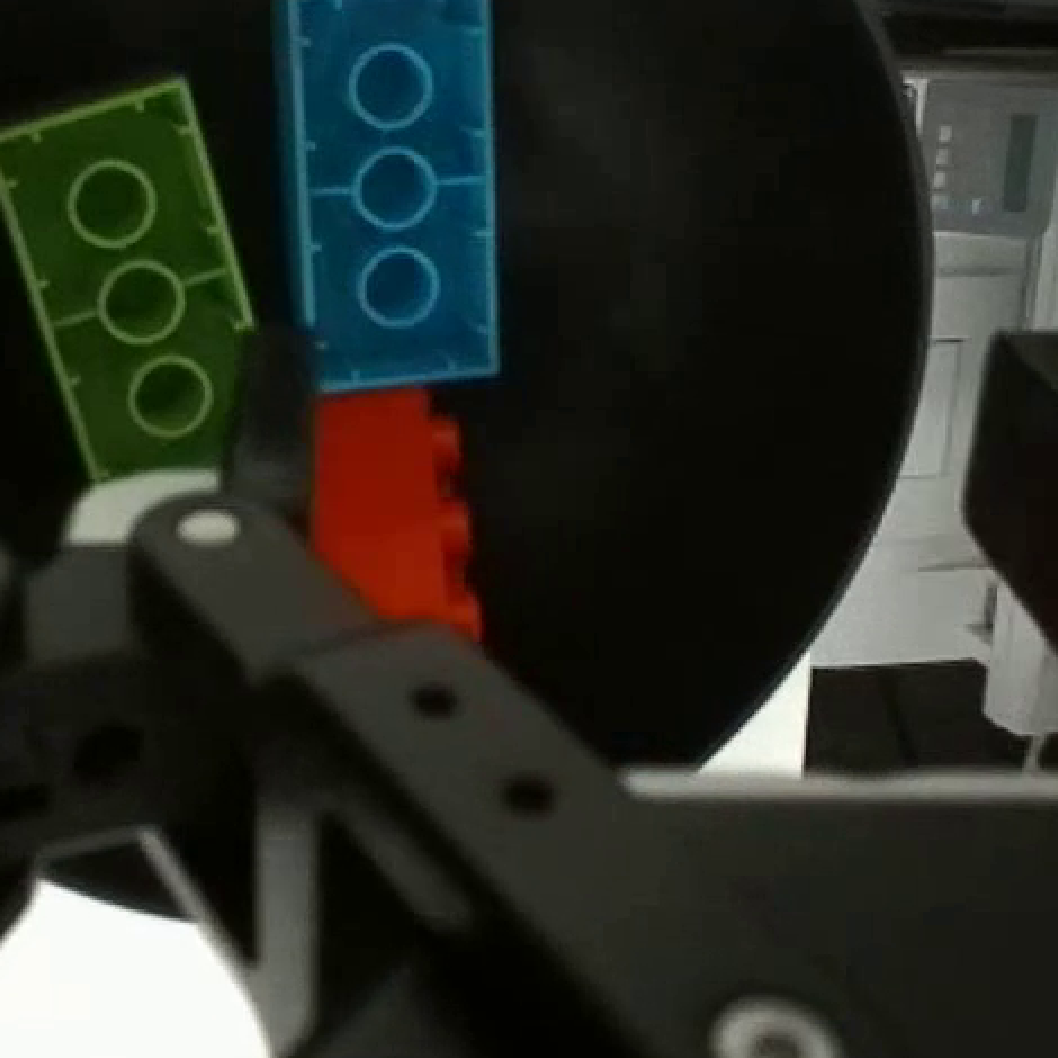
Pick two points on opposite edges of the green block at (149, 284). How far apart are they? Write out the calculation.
True size ≈ 3.2 cm
Edges: (35, 319), (237, 259)
Apparent size = √((237 − 35)² + (319 − 259)²) = 211 px
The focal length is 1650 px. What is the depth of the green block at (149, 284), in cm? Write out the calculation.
Distance = focal length × true size ÷ apparent size = 1650 × 3.2 ÷ 211 = 25.0 cm
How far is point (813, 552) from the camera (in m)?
0.257
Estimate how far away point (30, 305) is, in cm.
26.5
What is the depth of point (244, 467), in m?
0.131
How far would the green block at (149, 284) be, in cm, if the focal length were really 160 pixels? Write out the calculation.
Distance = focal length × true size ÷ apparent size = 160 × 3.2 ÷ 211 = 2.4 cm
